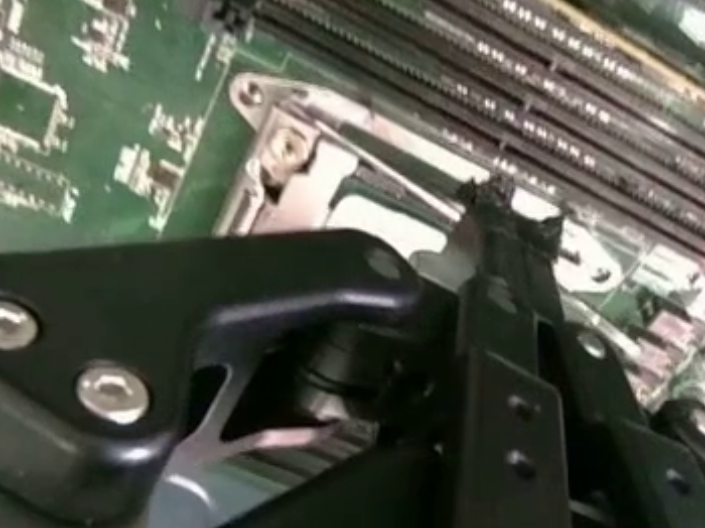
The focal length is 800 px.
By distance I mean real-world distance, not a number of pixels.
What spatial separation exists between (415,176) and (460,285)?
0.064 m

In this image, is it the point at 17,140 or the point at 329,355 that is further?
the point at 17,140

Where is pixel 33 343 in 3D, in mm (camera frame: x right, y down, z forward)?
(-29, 7, 76)

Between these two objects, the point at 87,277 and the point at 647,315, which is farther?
the point at 647,315

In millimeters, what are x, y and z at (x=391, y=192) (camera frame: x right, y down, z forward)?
(9, -16, 185)

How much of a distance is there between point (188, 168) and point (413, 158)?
0.054m

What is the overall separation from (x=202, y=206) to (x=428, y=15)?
7.2 cm

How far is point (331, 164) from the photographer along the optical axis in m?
0.181

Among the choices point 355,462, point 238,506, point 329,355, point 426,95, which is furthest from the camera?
point 238,506

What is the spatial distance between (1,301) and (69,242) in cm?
13.8

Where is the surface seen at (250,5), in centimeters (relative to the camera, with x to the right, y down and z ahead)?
(-2.0, -5.1, 16.2)

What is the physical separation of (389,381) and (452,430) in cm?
2.5

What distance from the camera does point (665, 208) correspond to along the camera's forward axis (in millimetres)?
183

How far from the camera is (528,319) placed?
115mm

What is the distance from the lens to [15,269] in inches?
3.29

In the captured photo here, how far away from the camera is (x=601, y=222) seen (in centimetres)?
18.6

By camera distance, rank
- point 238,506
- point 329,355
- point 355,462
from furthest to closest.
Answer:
point 238,506 > point 329,355 > point 355,462

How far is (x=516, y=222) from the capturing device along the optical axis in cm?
15.2

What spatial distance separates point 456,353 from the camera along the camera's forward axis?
10.1cm

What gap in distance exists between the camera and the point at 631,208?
0.181 metres

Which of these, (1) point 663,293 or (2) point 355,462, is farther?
(1) point 663,293

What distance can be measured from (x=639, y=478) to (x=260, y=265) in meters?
0.052

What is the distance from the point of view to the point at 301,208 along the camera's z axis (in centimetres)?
18.7
